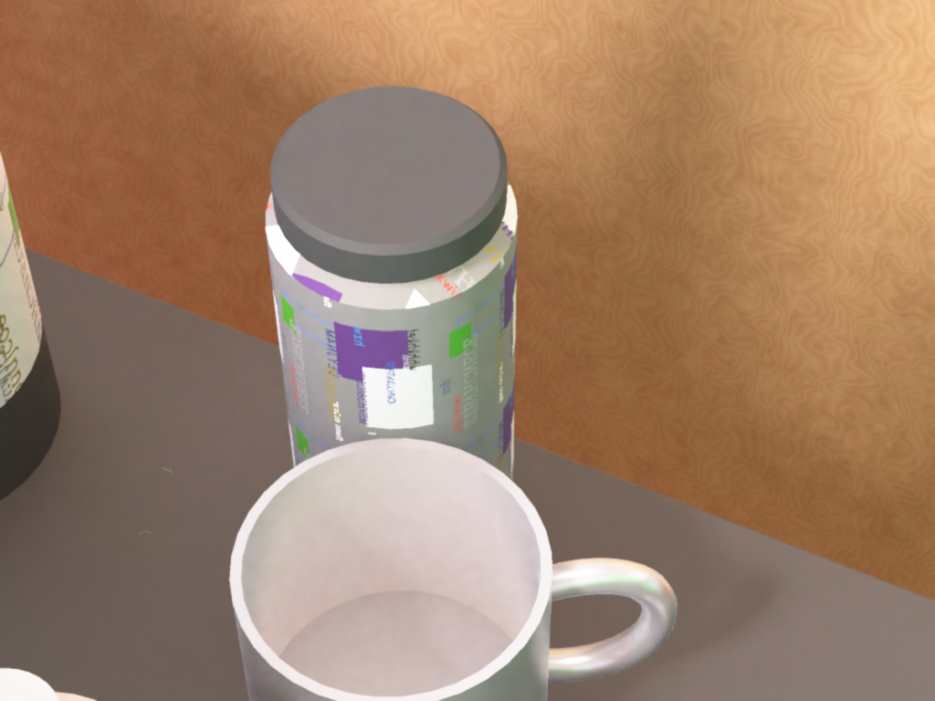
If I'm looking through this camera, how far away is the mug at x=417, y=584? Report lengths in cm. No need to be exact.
65 cm from the camera.
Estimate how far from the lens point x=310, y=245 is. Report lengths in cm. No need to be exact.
It's about 55 cm away.
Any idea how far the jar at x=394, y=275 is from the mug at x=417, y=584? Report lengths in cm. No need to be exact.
About 13 cm, straight-line.
